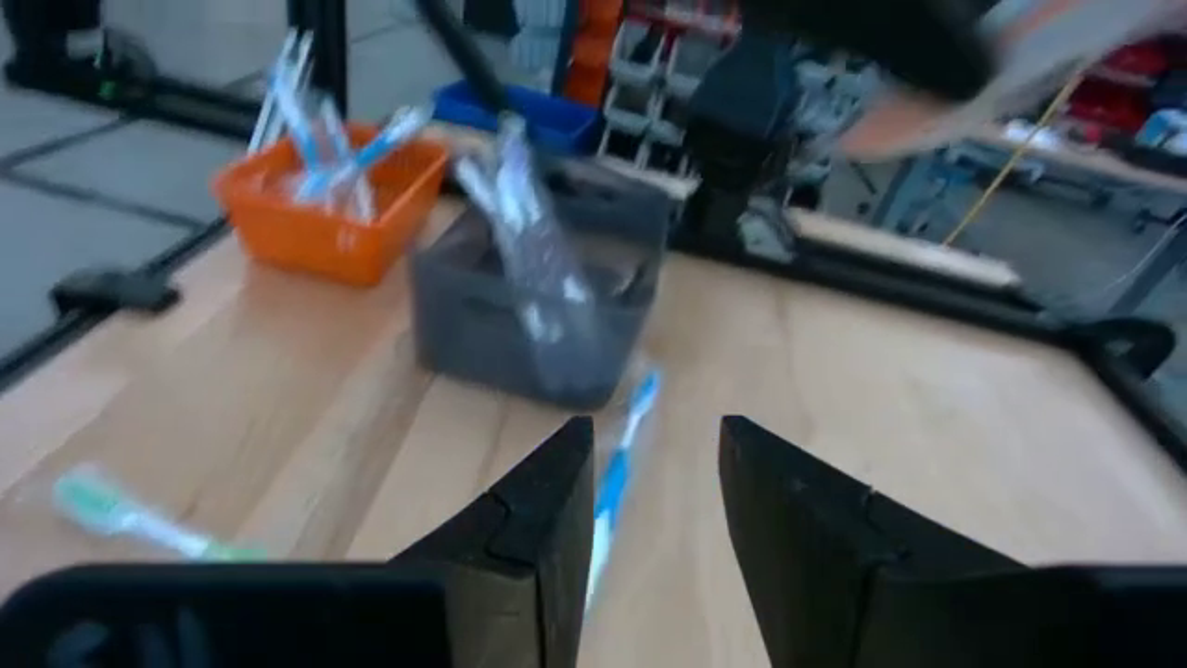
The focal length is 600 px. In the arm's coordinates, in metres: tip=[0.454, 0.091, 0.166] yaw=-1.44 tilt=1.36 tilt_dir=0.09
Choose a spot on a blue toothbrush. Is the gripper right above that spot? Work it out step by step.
Blue toothbrush: at (622, 461)
Spot straight below the gripper: below the image
Error right in the image ≈ 0.033 m
Error up in the image ≈ 0.160 m
Image right, in the arm's axes = (cos(yaw), sin(yaw)) = (cos(-1.44), sin(-1.44)) = (0.130, -0.991)
Image up, in the arm's axes = (-sin(yaw), cos(yaw)) = (0.991, 0.130)
Move = error right · image right + error up · image up = 0.033 · (0.130, -0.991) + 0.160 · (0.991, 0.130) = (0.163, -0.012) m
Goal = tip + move = (0.454, 0.091) + (0.163, -0.012) = (0.617, 0.079) m
Length of the move = √(0.163² + (-0.012)²) = 0.163 m
Lined up (within 0.02 m)? 0.163 ≥ 0.02, so no
